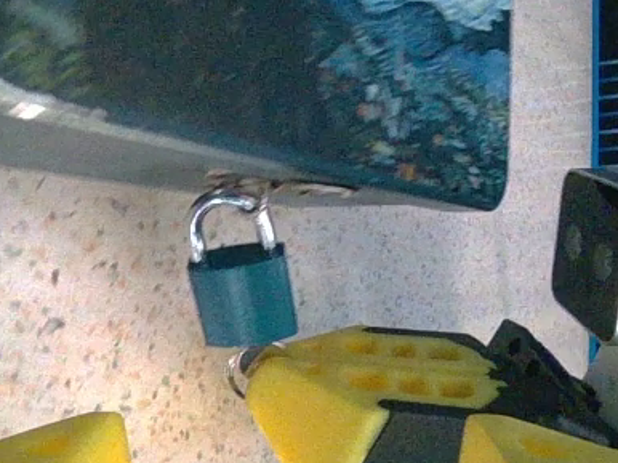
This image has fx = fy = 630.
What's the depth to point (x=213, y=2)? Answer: ~0.093 m
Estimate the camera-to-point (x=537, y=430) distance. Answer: ~0.085 m
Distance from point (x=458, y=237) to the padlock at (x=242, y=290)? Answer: ~0.228 m
